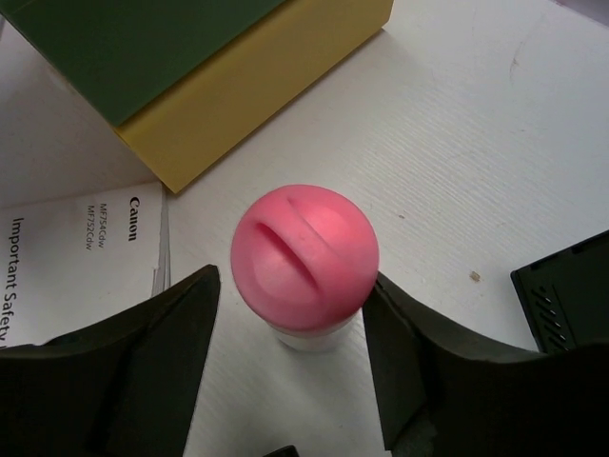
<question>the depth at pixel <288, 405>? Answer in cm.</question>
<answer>20.2 cm</answer>
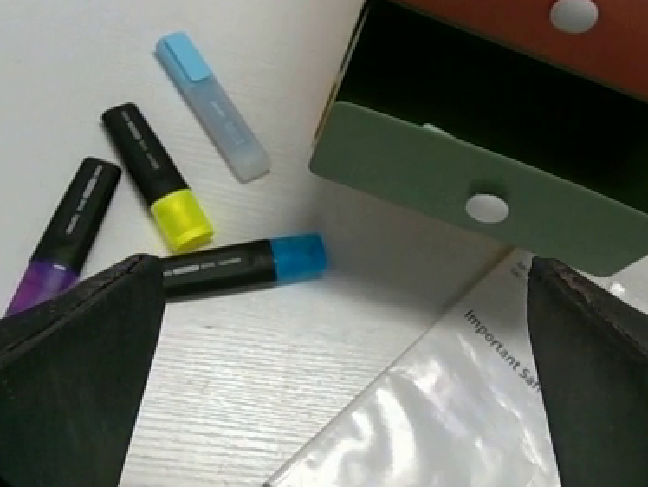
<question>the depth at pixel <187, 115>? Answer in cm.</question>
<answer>45.4 cm</answer>
